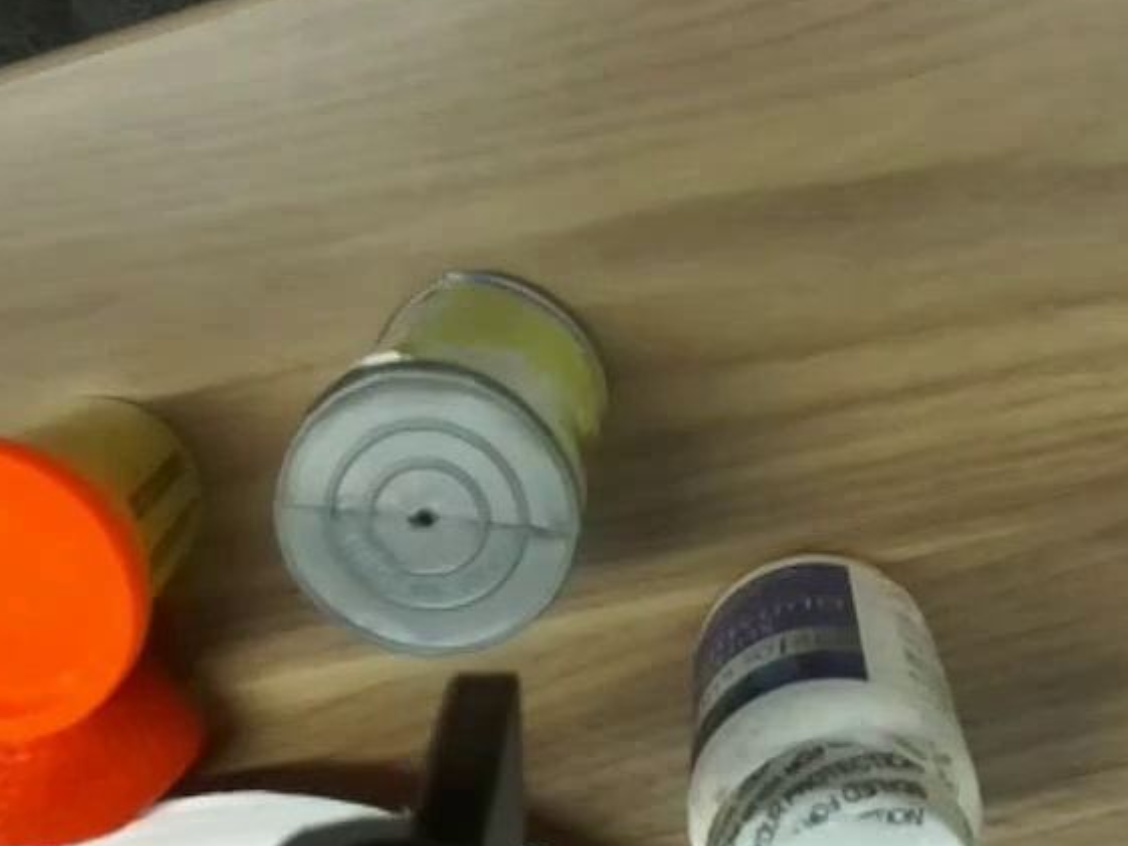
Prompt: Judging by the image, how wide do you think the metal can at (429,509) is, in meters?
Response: Probably around 0.042 meters.

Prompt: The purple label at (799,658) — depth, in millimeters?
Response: It's about 240 millimeters away.

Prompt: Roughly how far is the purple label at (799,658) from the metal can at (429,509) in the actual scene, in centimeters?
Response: Just about 6.6 centimeters.

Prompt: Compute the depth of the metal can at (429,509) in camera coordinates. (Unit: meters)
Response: 0.215 meters.

